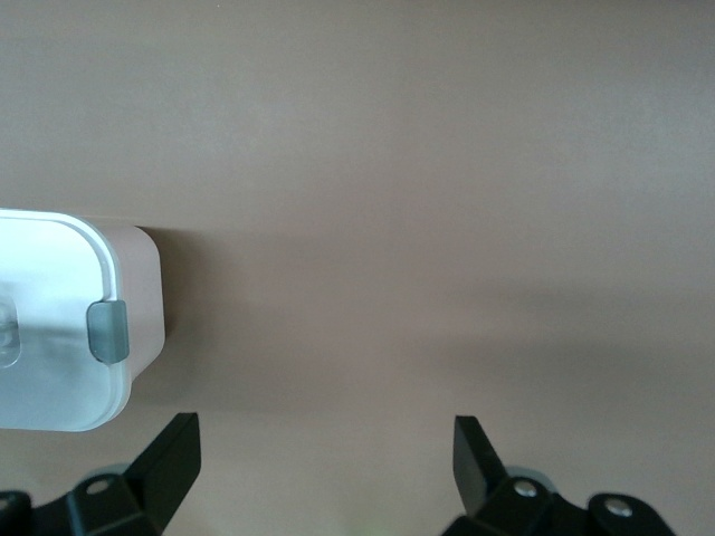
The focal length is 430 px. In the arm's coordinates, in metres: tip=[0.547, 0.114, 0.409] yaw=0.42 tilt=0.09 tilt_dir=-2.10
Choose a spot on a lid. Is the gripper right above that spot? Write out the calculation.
Lid: at (65, 380)
Where the gripper would land: (372, 262)
Error right in the picture ≈ -0.318 m
Error up in the picture ≈ -0.102 m
Picture right, in the arm's axes = (cos(yaw), sin(yaw)) = (cos(0.42), sin(0.42)) = (0.913, 0.408)
Picture up, in the arm's axes = (-sin(yaw), cos(yaw)) = (-0.408, 0.913)
Move = error right × picture right + error up × picture up = -0.318 × (0.913, 0.408) + (-0.102) × (-0.408, 0.913) = (-0.249, -0.223) m
New position = tip + move = (0.547, 0.114) + (-0.249, -0.223) = (0.298, -0.109) m
Distance to move = √((-0.249)² + (-0.223)²) = 0.334 m
Lined up (within 0.02 m)? 0.334 ≥ 0.02, so no
